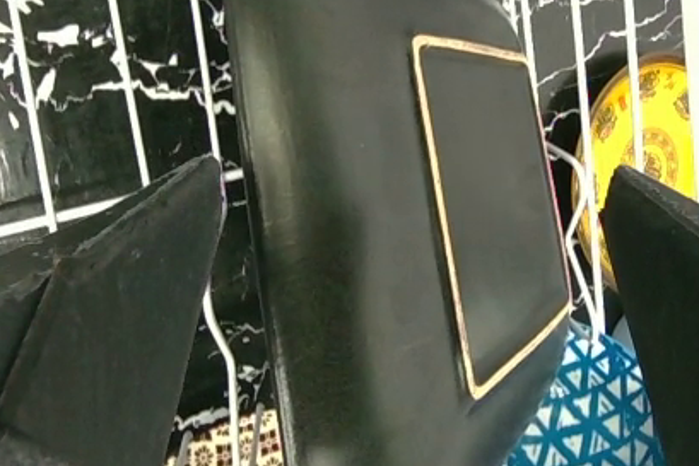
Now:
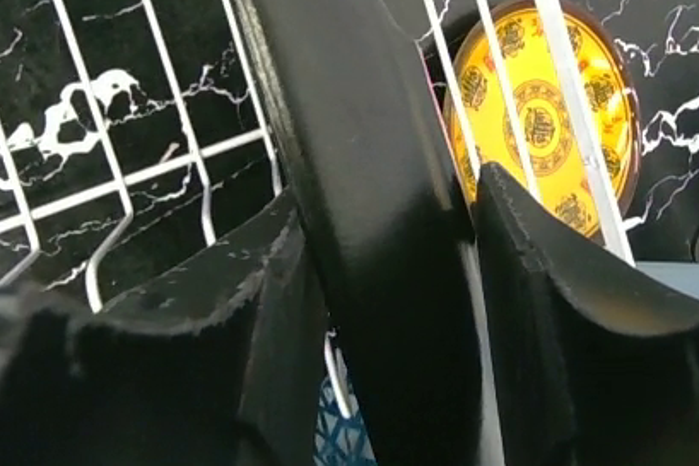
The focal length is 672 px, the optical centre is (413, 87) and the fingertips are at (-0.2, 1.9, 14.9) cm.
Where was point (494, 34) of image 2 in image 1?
[637, 79]
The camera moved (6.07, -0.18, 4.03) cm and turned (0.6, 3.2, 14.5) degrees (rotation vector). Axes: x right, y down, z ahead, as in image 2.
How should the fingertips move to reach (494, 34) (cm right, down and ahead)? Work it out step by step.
In image 1: (637, 79)
Lens distortion: small
With the camera's turn undone = (637, 79) rotated by (-0.6, -3.2, -14.5) degrees = (588, 36)
Parallax in x = 588 - 494 = 94 px
Pixels from centre = 588 - 413 = 175 px
Depth = (focal length * move right - pixels from centre * move ahead) / parallax = (672 * 6.07 - 175 * 4.03) / 94 = (4079.04 - 705.25) / 94 = 3373.79 / 94 = 35.9 cm
Right of the camera = (x - centre x) * depth / focal length = (494 - 413) * 35.9 / 672 = 4.3 cm
Down from the camera = (y - centre y) * depth / focal length = (34 - 87) * 35.9 / 672 = -2.8 cm
From the fingertips = (right, down, depth) - fingertips = (4.3, -2.8, 35.9) - (-0.2, 1.9, 14.9) = (4.5, -4.7, 21.0) cm
Between the fingers? no
